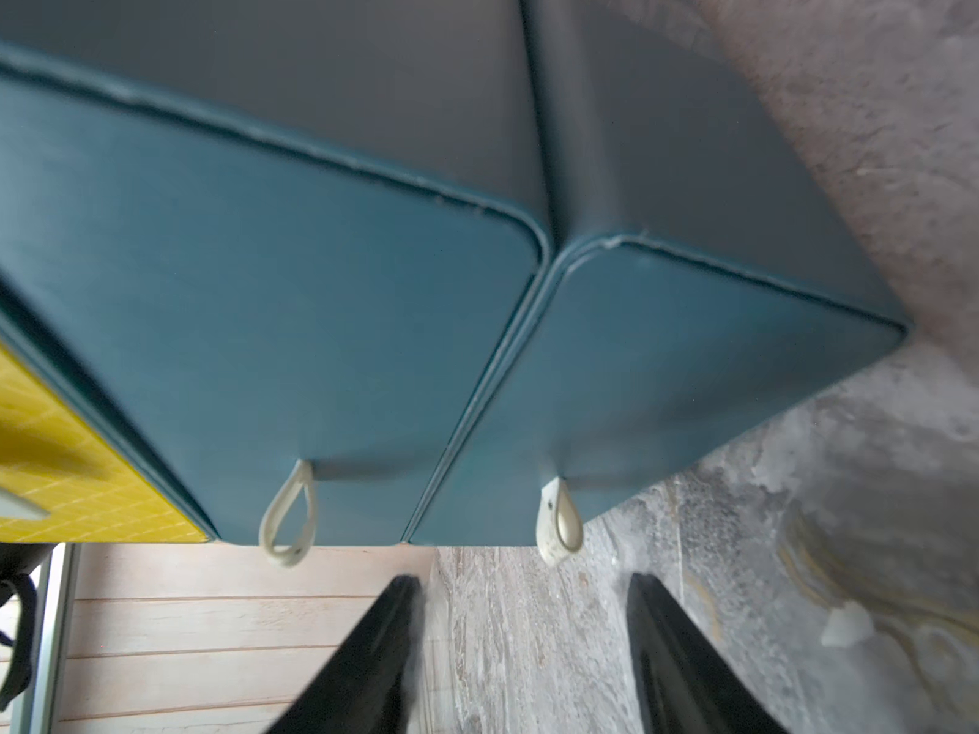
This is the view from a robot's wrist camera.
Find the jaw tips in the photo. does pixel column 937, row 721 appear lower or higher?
Lower
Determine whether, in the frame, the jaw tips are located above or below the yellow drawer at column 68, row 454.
Below
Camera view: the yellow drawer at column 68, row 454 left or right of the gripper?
Left
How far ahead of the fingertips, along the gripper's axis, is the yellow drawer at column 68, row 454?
Around 13 millimetres
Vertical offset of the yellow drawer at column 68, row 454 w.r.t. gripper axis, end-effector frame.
27 millimetres up
